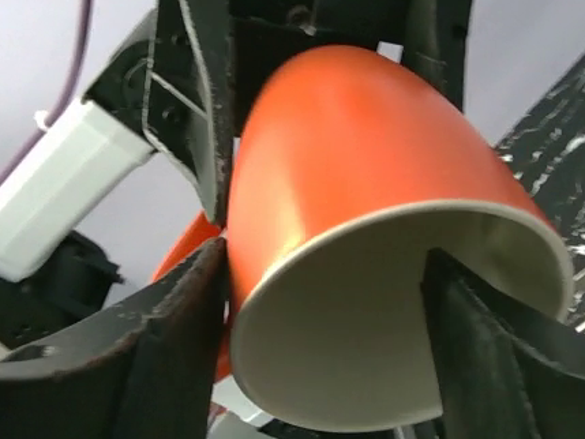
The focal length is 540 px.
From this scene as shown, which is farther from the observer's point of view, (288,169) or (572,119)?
(572,119)

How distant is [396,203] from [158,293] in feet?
0.159

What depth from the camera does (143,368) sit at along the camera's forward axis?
0.271ft

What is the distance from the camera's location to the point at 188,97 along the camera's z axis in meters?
0.193

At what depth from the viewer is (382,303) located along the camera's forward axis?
0.159m

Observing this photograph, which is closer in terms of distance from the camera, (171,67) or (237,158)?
(237,158)

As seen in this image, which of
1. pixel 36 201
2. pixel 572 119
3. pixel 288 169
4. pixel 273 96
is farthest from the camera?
pixel 572 119

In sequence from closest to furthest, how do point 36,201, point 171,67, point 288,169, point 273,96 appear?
point 288,169 < point 273,96 < point 171,67 < point 36,201

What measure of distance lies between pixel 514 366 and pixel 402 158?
0.047 m

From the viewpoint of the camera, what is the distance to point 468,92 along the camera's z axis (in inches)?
28.03

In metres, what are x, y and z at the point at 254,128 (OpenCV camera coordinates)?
(-0.011, -0.028, 0.163)

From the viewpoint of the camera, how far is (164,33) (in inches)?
7.78

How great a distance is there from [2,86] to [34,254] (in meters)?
0.393

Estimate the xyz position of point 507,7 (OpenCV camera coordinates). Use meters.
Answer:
(0.276, -0.271, 0.648)

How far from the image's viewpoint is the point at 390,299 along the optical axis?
158mm

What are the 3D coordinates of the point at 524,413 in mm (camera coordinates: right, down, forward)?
(35, 29, 79)

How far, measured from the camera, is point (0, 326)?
43.9cm

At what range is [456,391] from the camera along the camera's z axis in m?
0.120

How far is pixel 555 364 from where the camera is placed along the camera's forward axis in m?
0.069

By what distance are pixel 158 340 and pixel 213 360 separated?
45mm

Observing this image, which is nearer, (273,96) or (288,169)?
(288,169)

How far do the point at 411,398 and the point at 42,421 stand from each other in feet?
0.356

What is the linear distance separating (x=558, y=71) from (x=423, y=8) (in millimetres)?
536
